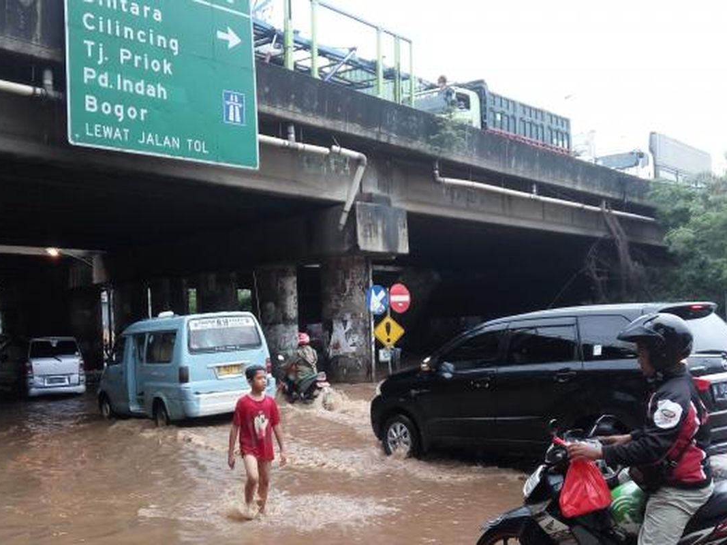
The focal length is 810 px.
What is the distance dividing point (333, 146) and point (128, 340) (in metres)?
5.62

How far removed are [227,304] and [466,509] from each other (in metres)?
16.7

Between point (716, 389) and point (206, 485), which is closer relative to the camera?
point (716, 389)

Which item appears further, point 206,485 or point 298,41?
point 298,41

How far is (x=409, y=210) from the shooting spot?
19036mm

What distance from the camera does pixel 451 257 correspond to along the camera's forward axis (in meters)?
33.3

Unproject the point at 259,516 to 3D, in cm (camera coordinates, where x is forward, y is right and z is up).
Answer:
(710, -92, -215)

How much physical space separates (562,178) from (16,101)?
609 inches

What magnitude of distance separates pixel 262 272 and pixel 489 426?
41.7 feet

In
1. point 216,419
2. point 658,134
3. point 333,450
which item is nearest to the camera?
point 333,450

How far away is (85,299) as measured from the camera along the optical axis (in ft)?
115

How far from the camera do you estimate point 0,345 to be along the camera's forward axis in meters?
25.3

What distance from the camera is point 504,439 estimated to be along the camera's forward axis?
323 inches

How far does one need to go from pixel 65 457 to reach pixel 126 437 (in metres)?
1.19

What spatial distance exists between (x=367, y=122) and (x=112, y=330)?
2227 cm

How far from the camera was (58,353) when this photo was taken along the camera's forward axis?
20.7 m

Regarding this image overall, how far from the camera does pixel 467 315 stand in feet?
129

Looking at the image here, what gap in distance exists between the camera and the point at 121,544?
6515mm

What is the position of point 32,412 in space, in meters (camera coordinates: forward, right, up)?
(17.44, -7.14, -3.02)

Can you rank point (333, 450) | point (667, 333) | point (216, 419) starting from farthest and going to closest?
point (216, 419), point (333, 450), point (667, 333)

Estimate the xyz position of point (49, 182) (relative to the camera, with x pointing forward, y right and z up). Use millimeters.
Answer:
(15225, -5911, 1700)

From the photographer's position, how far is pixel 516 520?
13.7 feet

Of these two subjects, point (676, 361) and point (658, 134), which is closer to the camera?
point (676, 361)
